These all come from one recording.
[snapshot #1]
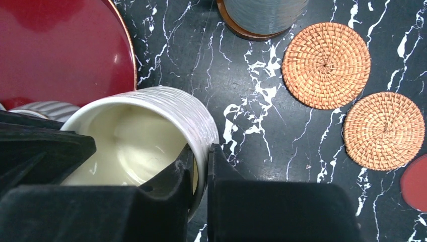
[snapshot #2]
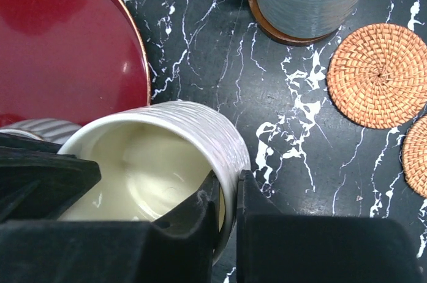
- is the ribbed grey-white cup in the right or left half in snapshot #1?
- left
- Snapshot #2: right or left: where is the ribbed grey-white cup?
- left
